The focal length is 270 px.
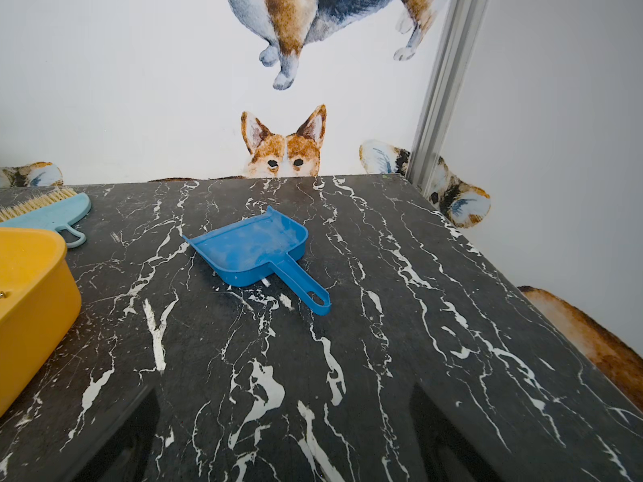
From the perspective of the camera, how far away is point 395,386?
213 mm

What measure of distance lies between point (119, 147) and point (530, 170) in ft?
2.031

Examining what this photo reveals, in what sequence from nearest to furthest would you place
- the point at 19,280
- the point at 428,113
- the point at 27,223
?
1. the point at 19,280
2. the point at 27,223
3. the point at 428,113

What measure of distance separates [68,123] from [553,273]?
2.359 feet

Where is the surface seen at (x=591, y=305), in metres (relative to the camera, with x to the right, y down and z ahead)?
(0.267, 0.061, 0.312)

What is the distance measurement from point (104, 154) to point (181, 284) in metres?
0.344

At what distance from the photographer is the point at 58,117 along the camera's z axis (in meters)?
0.390

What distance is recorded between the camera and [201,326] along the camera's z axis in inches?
9.07

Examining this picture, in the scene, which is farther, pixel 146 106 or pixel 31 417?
pixel 146 106

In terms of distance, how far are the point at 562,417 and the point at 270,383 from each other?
0.676 feet

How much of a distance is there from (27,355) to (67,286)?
0.053m

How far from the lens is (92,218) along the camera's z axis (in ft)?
1.119

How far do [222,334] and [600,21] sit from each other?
464mm

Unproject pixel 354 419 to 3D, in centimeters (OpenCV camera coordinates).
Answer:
(2.1, 11.5, 19.0)

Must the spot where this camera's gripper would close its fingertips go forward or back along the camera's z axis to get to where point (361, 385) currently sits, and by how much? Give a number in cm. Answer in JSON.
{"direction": "forward", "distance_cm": 11.6}

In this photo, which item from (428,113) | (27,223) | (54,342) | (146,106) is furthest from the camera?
(428,113)

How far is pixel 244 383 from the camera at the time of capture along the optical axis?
7.80 inches

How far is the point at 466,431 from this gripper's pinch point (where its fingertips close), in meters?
0.053

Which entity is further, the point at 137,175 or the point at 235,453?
the point at 137,175

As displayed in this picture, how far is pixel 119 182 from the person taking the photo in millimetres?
459

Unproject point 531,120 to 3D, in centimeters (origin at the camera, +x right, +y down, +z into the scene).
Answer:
(25.7, -14.0, 37.9)

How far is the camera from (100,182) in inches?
17.74

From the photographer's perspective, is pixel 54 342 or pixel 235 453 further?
pixel 54 342

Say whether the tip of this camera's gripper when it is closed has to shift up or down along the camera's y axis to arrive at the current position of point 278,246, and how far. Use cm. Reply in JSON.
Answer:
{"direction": "up", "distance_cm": 4.5}

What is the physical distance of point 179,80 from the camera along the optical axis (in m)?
0.408

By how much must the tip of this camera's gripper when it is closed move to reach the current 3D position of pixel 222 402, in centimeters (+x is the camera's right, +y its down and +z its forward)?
(-5.9, 5.7, 9.1)

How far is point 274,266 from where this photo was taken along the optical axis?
0.268 meters
